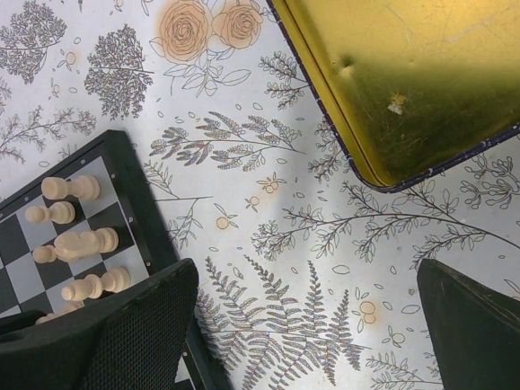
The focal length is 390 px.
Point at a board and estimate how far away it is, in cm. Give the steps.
Pixel: (1, 285)
Edges: (14, 193), (60, 306)
Apparent size = sqrt((60 - 14)**2 + (306 - 193)**2) = 122 px
Physical size ~ 9.2 cm
Distance from the camera = focal length * physical size / apparent size = 390 * 9.2 / 122 = 29.4 cm
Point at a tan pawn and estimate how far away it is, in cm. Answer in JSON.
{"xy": [83, 188], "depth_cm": 25.4}
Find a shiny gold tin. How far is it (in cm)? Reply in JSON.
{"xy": [435, 72], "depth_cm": 20.1}
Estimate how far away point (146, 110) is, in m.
0.264
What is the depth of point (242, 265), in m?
0.252
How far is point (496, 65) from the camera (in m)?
0.192
